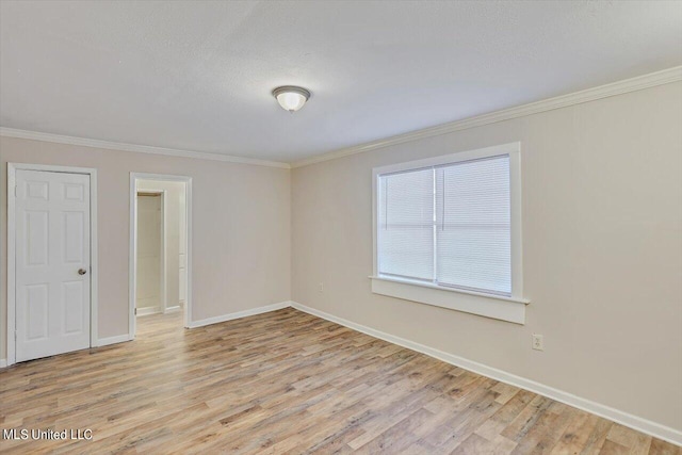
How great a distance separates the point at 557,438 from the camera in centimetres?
222

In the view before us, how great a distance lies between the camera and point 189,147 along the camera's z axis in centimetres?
430

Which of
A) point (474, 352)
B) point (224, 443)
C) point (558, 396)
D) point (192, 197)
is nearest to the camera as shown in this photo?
point (224, 443)

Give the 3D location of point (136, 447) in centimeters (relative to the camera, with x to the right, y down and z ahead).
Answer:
(-134, 144, 213)

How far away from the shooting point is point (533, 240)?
2807mm

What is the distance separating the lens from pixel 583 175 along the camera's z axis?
2.55m

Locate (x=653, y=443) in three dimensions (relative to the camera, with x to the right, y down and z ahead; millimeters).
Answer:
(2076, 1436, 2158)

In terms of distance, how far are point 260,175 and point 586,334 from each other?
14.9ft

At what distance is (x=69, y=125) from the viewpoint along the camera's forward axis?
128 inches

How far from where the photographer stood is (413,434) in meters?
2.28

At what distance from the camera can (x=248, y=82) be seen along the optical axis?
7.59ft

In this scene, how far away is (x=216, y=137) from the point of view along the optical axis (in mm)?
3824

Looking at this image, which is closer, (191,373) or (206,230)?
(191,373)

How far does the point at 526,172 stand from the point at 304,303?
150 inches

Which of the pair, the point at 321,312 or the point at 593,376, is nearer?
the point at 593,376

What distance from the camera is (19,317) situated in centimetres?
350

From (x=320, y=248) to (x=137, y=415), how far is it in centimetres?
305

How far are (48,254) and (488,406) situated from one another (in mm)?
4718

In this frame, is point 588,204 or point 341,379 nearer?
point 588,204

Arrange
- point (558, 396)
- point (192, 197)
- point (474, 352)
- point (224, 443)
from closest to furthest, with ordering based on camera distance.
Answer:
point (224, 443), point (558, 396), point (474, 352), point (192, 197)

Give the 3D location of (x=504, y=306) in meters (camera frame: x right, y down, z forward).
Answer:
(1.49, 0.72, 2.96)

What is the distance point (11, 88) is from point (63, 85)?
408mm

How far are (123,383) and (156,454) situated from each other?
1.27 metres
